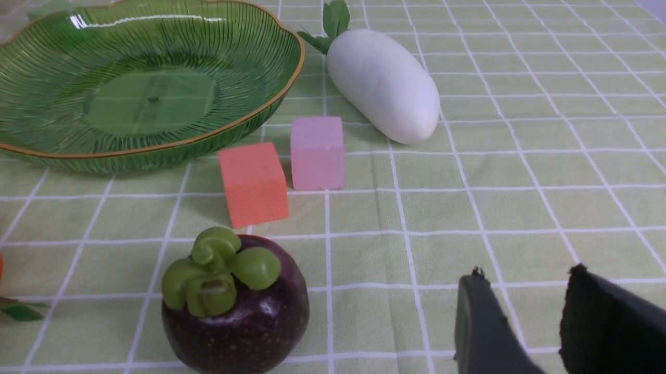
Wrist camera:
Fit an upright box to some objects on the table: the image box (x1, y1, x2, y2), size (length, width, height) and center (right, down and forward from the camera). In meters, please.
red cube: [218, 142, 289, 229]; [0.035, 0.033, 0.036]; [-0.048, 0.000, 0.291] m

